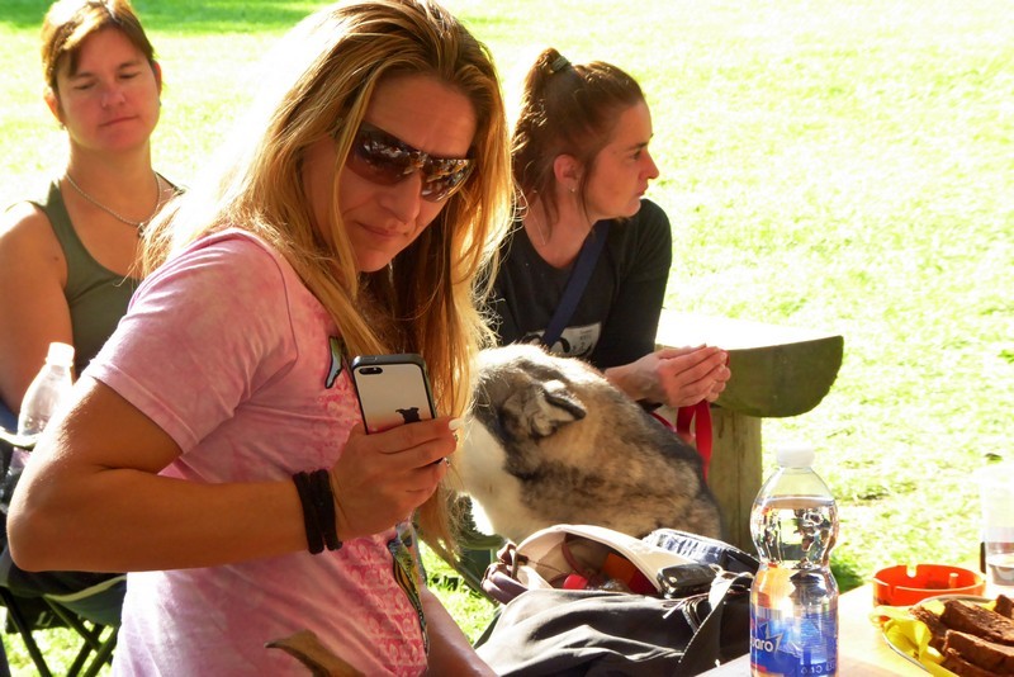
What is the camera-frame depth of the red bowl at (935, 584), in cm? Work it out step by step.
Edge pixels: (872, 586), (985, 582)
Physical size across the view ≈ 19.7 cm
Size in the image = √((985 - 872)² + (586 - 582)²) = 113 px
Focal length ≈ 1290 px
Depth = focal length · physical size / size in the image = 1290 · 19.7 / 113 = 224.9 cm
